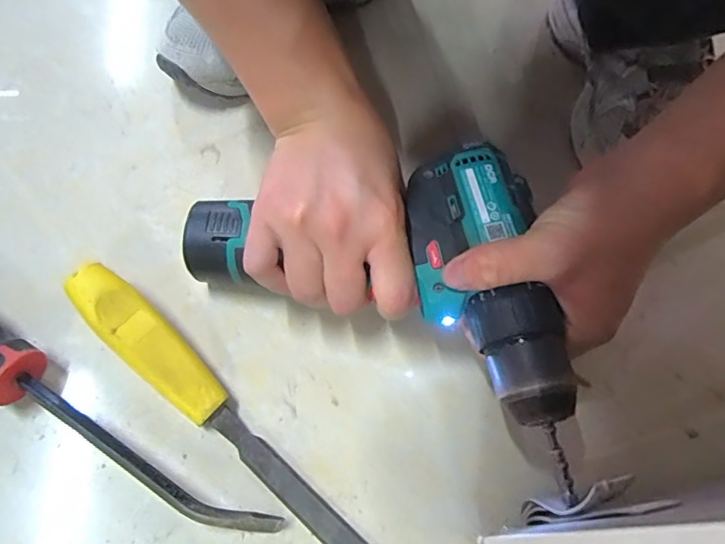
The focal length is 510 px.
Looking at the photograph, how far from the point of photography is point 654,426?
328mm

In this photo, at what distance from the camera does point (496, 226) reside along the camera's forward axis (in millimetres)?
281

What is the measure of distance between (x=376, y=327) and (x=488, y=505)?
0.387 ft

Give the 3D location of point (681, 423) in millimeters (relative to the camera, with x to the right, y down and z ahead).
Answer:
(191, 91, 331)

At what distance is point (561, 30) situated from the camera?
19.31 inches

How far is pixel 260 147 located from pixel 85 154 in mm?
131

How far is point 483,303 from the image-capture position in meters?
0.272

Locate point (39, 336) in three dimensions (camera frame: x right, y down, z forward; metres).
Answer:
(-0.198, 0.039, 0.296)

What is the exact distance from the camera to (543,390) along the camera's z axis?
0.840 feet

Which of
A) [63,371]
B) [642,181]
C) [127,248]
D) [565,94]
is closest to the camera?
[642,181]

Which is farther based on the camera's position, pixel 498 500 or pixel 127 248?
pixel 127 248

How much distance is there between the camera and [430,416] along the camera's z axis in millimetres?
310

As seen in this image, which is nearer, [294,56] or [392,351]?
[294,56]

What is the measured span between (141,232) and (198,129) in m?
0.102

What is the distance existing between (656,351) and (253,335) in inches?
10.30

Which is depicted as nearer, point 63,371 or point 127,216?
point 63,371

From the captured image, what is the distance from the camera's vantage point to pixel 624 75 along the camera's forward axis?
38.9 centimetres

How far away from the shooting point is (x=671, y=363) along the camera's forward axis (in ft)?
1.149

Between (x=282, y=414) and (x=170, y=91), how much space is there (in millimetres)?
281

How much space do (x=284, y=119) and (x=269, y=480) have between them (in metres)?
0.199

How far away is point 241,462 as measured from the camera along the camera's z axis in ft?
0.921

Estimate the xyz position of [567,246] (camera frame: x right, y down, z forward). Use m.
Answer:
(0.096, -0.012, 0.251)

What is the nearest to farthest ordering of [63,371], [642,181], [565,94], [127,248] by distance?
[642,181], [63,371], [127,248], [565,94]
